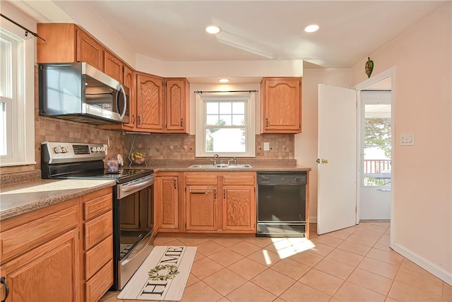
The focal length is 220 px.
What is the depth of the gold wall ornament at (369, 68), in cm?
287.9
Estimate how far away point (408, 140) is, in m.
2.244
